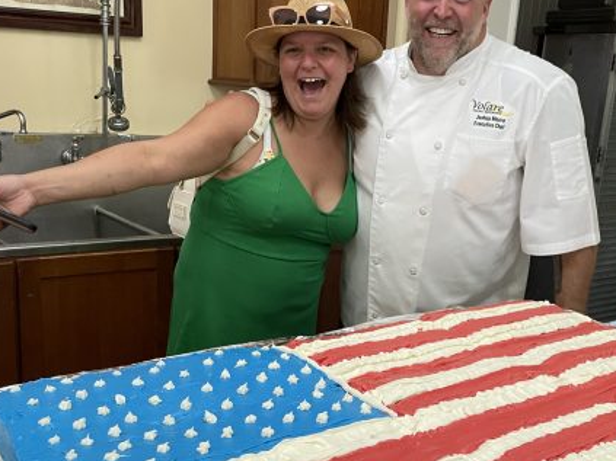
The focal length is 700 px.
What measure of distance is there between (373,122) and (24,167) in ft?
4.89

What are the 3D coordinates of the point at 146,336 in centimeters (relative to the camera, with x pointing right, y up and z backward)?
(-51, -34, -224)

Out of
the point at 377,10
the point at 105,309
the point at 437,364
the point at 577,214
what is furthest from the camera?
the point at 377,10

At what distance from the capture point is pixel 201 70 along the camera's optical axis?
2.91 metres

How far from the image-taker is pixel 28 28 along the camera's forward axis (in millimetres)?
2550

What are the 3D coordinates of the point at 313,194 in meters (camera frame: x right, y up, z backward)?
(0.01, 0.08, -1.57)

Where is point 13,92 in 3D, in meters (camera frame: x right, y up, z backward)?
(-1.05, 0.49, -2.58)

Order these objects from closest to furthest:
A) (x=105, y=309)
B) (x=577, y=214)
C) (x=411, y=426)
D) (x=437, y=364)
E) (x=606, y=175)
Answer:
(x=411, y=426) < (x=437, y=364) < (x=577, y=214) < (x=105, y=309) < (x=606, y=175)

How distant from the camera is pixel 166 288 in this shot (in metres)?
2.25

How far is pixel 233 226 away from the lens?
1.56 m

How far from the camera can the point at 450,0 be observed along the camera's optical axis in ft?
5.01

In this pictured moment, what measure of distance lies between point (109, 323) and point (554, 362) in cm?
145

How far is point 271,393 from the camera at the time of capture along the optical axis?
3.28ft

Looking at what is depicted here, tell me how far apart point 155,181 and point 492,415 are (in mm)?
804

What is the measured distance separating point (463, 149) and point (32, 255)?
1222 millimetres

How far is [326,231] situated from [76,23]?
1558 millimetres

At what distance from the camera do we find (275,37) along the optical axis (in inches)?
60.3

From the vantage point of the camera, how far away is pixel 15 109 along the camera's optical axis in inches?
100

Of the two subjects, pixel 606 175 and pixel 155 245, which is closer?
pixel 155 245

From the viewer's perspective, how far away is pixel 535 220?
1.56 meters

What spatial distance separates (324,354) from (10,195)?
63 centimetres

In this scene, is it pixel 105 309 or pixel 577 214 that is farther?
pixel 105 309

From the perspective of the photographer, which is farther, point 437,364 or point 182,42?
point 182,42
